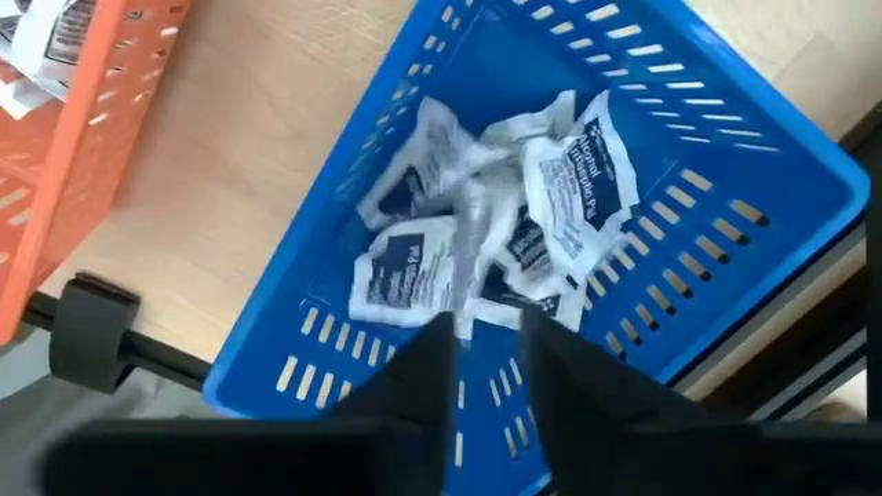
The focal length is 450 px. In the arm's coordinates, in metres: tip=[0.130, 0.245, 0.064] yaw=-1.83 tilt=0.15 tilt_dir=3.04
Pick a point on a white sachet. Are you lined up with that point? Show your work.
White sachet: at (438, 157)
Going straight down, the gripper lands at: (473, 247)
Gap right in the picture ~ -0.011 m
Gap up in the picture ~ 0.024 m
Picture right, in the arm's axes = (cos(yaw), sin(yaw)) = (cos(-1.83), sin(-1.83)) = (-0.256, -0.967)
Picture up, in the arm's axes = (-sin(yaw), cos(yaw)) = (0.967, -0.256)
Move = gap right * picture right + gap up * picture up = -0.011 * (-0.256, -0.967) + 0.024 * (0.967, -0.256) = (0.026, 0.004) m
Target = tip + move = (0.130, 0.245) + (0.026, 0.004) = (0.156, 0.249) m
Length of the move = sqrt(0.026**2 + 0.004**2) = 0.026 m
Lined up (within 0.02 m)? 0.026 >= 0.02, so no
